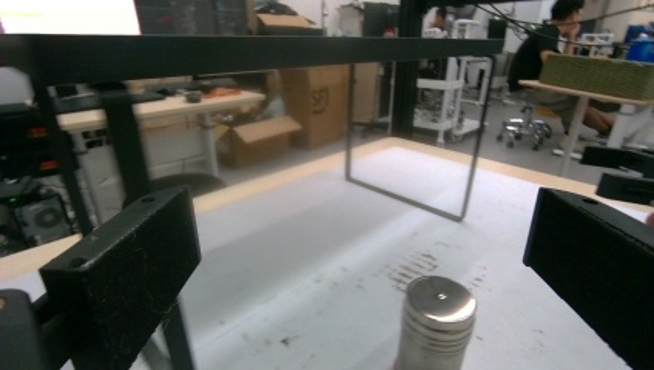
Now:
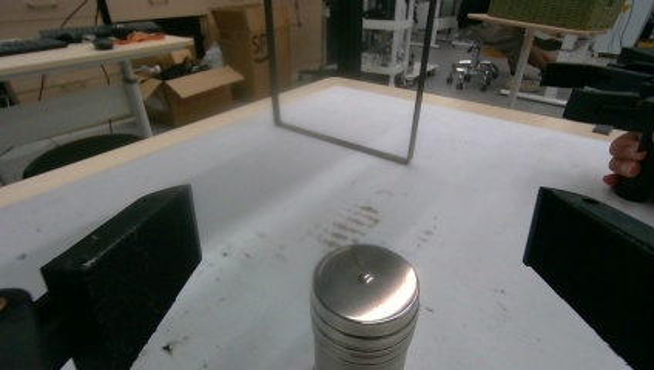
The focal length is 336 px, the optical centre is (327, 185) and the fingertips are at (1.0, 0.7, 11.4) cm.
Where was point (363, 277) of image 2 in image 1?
[438, 295]
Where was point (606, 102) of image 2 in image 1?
[632, 185]
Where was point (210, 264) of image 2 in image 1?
[307, 287]
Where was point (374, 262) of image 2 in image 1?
[445, 287]
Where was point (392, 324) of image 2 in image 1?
[459, 325]
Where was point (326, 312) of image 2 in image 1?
[416, 313]
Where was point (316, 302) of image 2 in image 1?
[409, 307]
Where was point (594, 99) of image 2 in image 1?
[621, 182]
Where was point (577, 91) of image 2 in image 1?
[606, 174]
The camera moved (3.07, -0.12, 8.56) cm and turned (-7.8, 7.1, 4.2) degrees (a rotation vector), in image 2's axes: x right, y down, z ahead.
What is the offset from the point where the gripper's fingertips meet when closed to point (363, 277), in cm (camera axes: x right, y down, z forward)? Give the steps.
Same point in image 1: (438, 295)
Lens distortion: small
With the camera's turn undone = (438, 295) rotated by (7.8, -7.1, -4.2) degrees = (396, 237)
Shift in y = 237 − 277 = -40 px
Pixels from centre = 237 − 185 = 52 px
Depth = (focal length × move down − pixels from centre × move ahead) / shift = (336 × (-0.12) − 52 × 8.56) / (-40) = (-40.32 − 445.12) / (-40) = -485.44 / (-40) = 12.1 cm
Right of the camera = (x − centre x) × depth / focal length = (363 − 327) × 12.1 / 336 = 1.3 cm
Down from the camera = (y − centre y) × depth / focal length = (277 − 185) × 12.1 / 336 = 3.3 cm
Offset = (right, down, depth) − fingertips = (1.3, 3.3, 12.1) − (1.0, 0.7, 11.4) = (0.3, 2.6, 0.7) cm
Between the fingers? no
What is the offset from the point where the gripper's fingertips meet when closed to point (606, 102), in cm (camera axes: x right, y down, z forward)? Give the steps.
Same point in image 1: (632, 185)
Lens distortion: small
With the camera's turn undone = (632, 185) rotated by (7.8, -7.1, -4.2) degrees = (564, 122)
Shift in x = 564 − 606 = -42 px
Pixels from centre = 564 − 327 = 237 px
Depth = (focal length × move right − pixels from centre × move ahead) / shift = (336 × 3.07 − 237 × 8.56) / (-42) = (1031.52 − 2028.72) / (-42) = -997.2 / (-42) = 23.7 cm
Right of the camera ≈ 19.9 cm
Down from the camera ≈ -6.0 cm
Offset = (right, down, depth) − fingertips = (19.9, -6.0, 23.7) − (1.0, 0.7, 11.4) = (18.9, -6.7, 12.3) cm
Between the fingers? no
